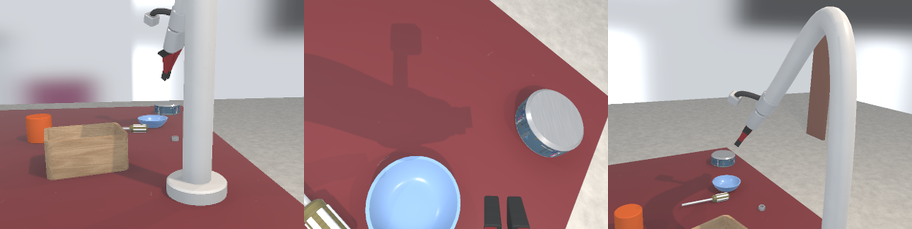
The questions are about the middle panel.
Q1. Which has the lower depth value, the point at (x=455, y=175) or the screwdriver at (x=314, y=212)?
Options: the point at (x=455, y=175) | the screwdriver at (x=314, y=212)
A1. the screwdriver at (x=314, y=212)

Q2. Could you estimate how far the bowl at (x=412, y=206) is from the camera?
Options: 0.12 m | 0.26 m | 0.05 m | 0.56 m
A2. 0.26 m

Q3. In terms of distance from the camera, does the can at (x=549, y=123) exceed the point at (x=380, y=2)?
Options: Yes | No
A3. No

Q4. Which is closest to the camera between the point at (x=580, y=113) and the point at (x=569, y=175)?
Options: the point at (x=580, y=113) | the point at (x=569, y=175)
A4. the point at (x=569, y=175)

